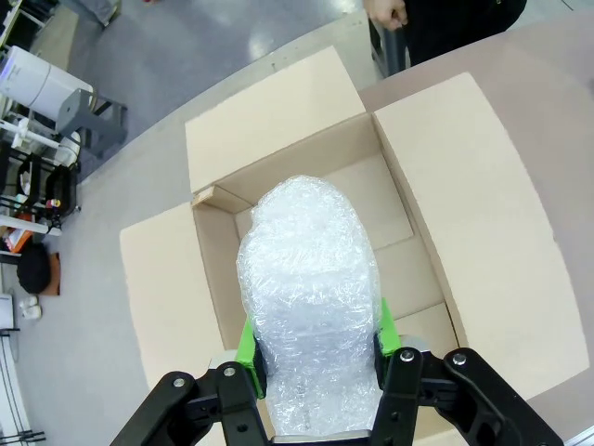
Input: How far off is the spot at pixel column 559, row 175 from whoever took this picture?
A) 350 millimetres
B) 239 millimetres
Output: A)
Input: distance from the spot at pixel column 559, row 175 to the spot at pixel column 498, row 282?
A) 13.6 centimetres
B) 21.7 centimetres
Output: B)
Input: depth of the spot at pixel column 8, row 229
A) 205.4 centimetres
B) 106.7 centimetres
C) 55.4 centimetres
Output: A)
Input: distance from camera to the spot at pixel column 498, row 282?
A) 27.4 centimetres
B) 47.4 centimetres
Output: A)
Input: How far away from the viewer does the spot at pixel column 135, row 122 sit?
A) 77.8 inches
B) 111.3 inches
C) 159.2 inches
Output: A)
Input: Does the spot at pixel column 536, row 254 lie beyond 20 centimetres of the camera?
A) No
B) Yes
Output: B)
